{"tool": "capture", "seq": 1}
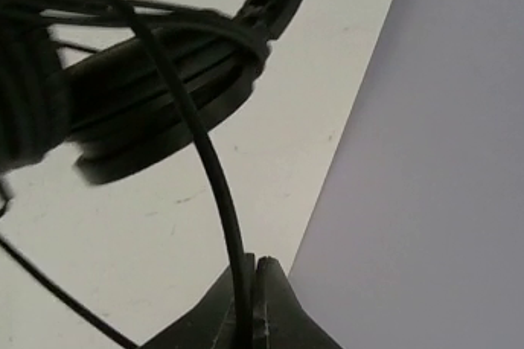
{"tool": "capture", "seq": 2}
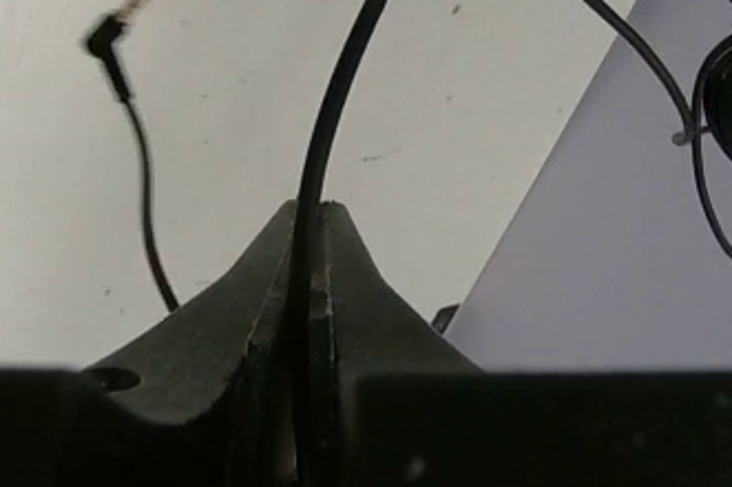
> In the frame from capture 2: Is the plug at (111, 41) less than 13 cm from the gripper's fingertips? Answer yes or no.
No
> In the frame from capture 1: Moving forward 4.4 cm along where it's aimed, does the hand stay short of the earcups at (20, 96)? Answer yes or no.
No
